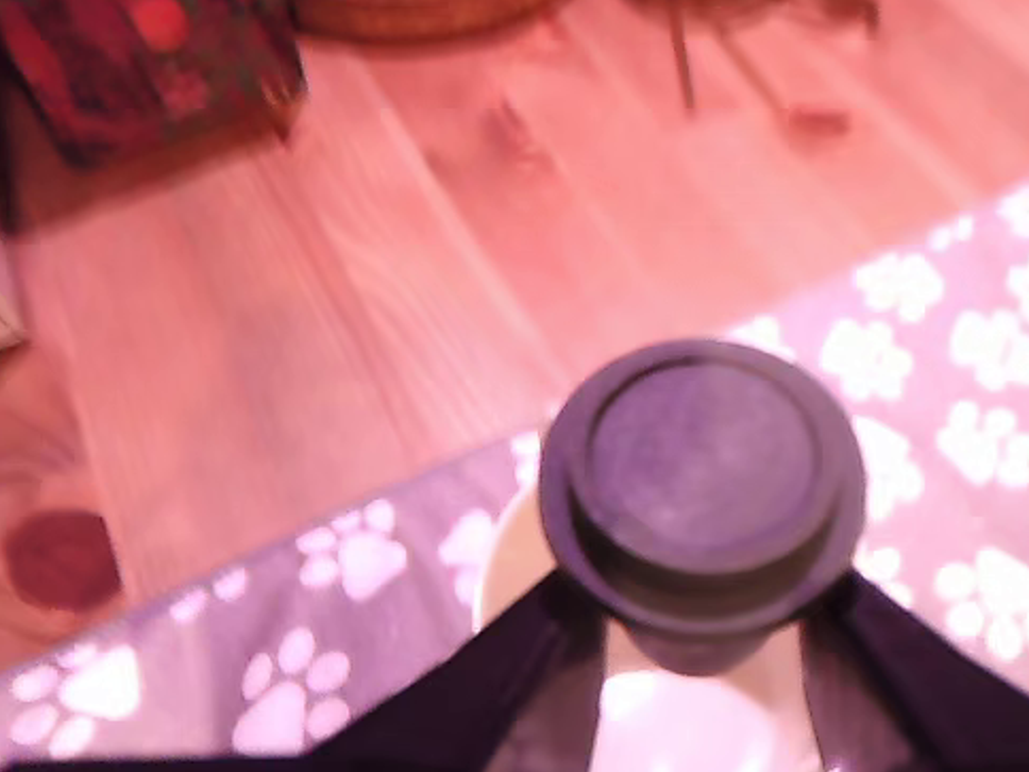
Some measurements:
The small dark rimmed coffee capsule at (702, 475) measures 0.034 m across.
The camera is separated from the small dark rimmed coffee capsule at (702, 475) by 0.099 m.
